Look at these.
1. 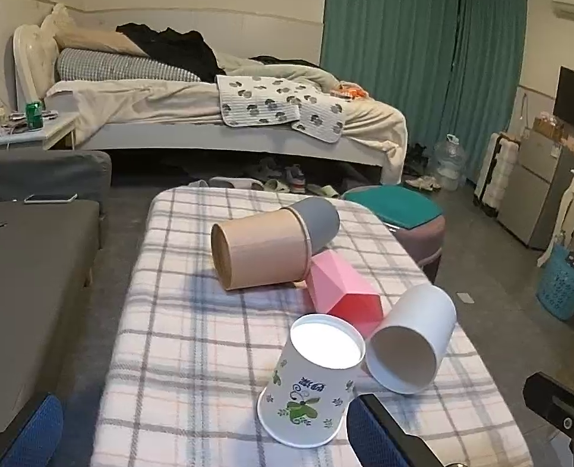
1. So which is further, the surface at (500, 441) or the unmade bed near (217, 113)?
Of the surface at (500, 441) and the unmade bed near (217, 113), the more remote from the camera is the unmade bed near (217, 113).
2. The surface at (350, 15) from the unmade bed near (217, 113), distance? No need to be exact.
The distance from the surface at (350, 15) to the unmade bed near (217, 113) is 224 centimetres.
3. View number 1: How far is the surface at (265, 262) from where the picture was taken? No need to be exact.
Seen from the camera, the surface at (265, 262) lies at a depth of 37 centimetres.
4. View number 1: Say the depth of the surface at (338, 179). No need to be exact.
The distance from the camera to the surface at (338, 179) is 236 centimetres.
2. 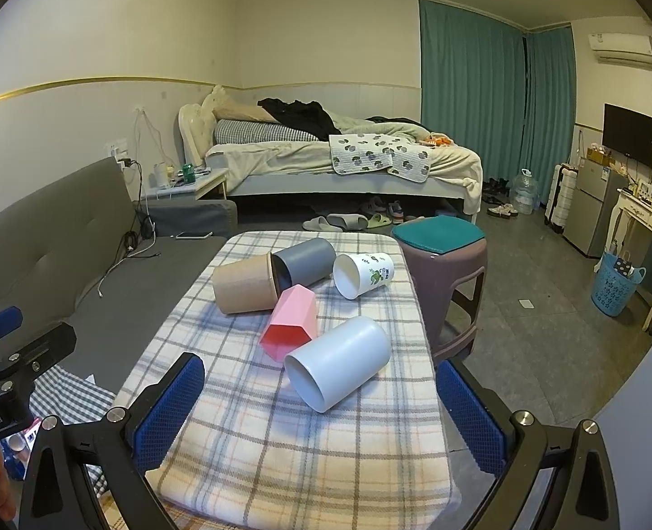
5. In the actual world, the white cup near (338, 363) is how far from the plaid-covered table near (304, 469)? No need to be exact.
The 3D distance between the white cup near (338, 363) and the plaid-covered table near (304, 469) comes to 11 centimetres.
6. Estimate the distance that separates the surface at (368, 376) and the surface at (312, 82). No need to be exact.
Taking depth into account, the surface at (368, 376) and the surface at (312, 82) are 328 centimetres apart.
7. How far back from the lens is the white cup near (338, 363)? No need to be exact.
In camera coordinates, the white cup near (338, 363) has a depth of 25 centimetres.
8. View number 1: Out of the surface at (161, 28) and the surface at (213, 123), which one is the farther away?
Measured from the camera, the farther of the surface at (161, 28) and the surface at (213, 123) is the surface at (161, 28).
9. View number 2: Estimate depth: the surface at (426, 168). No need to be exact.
Relative to the camera, the surface at (426, 168) sits at a depth of 169 centimetres.
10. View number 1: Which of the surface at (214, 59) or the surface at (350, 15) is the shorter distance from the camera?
Depth-wise, of the surface at (214, 59) and the surface at (350, 15), the nearer is the surface at (214, 59).
